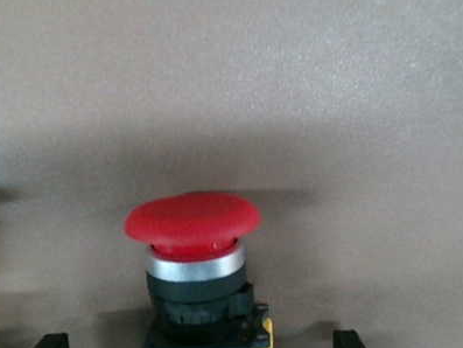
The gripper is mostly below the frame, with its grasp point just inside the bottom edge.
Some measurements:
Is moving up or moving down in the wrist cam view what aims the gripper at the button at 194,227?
Up, in its own frame.
